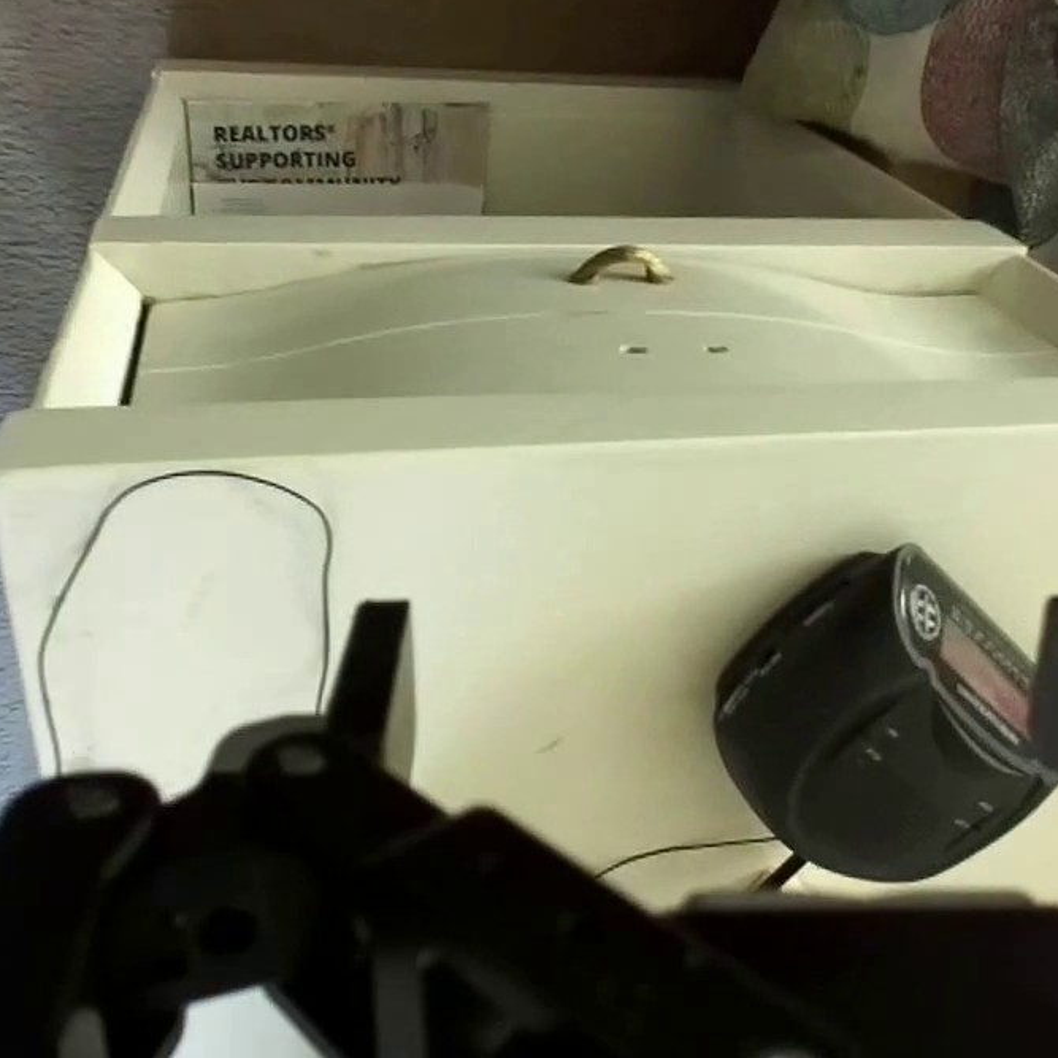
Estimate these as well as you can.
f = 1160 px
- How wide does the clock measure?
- 11.1 centimeters
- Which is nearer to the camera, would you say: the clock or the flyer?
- The clock
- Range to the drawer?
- 49.7 centimeters
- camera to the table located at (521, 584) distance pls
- 39.0 centimeters
